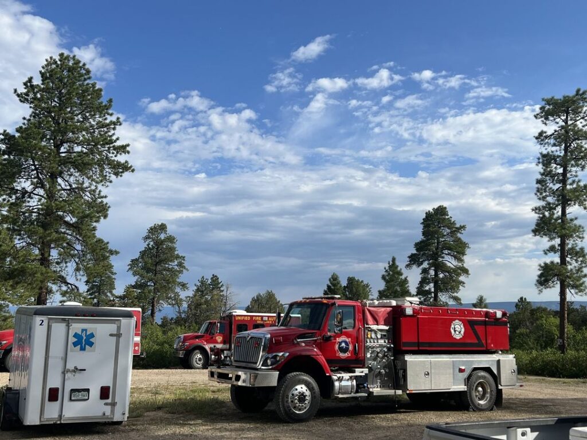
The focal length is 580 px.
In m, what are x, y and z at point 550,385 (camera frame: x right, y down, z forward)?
(9.58, 6.18, 21.78)

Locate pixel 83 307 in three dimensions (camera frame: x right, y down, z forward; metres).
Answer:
(-3.92, 1.64, 10.95)

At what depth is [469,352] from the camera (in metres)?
14.8

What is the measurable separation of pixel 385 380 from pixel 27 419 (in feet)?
24.7

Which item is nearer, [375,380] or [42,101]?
[375,380]

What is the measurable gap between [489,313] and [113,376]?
9409 mm

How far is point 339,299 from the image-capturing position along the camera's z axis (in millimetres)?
13414

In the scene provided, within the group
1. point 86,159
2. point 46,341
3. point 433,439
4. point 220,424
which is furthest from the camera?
point 86,159

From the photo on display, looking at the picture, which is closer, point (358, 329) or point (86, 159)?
point (358, 329)

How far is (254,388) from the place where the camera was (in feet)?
44.6

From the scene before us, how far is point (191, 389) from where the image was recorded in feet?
58.5

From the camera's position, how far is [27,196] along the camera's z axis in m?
30.8

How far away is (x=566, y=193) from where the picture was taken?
3209 centimetres

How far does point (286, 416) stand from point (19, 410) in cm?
505

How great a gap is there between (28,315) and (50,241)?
2049 cm

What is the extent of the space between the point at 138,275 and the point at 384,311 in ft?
161

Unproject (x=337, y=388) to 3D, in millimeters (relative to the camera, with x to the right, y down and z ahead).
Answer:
(956, 3622, 12586)

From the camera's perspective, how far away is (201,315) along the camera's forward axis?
61.0 m

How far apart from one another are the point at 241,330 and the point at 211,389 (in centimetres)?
852

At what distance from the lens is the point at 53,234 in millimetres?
29484

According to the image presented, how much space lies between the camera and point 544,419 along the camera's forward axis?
5043mm

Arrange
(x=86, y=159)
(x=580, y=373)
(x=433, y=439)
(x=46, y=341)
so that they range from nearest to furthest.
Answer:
1. (x=433, y=439)
2. (x=46, y=341)
3. (x=580, y=373)
4. (x=86, y=159)

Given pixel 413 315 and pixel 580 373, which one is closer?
pixel 413 315
